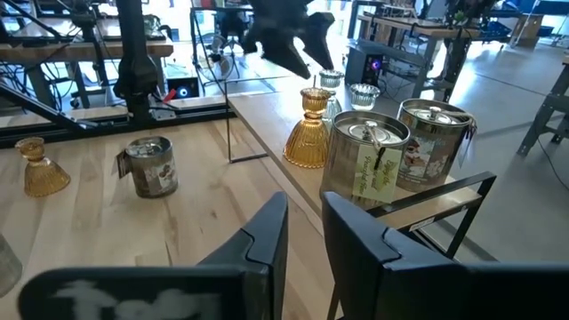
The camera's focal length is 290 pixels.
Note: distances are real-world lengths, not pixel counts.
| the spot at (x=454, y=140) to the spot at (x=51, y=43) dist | 1856 mm |
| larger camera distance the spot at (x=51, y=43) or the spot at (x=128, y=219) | the spot at (x=51, y=43) |
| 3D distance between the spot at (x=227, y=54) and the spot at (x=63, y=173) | 3541 mm |
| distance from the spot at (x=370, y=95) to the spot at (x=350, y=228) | 329 mm |
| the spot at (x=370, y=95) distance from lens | 373 mm |
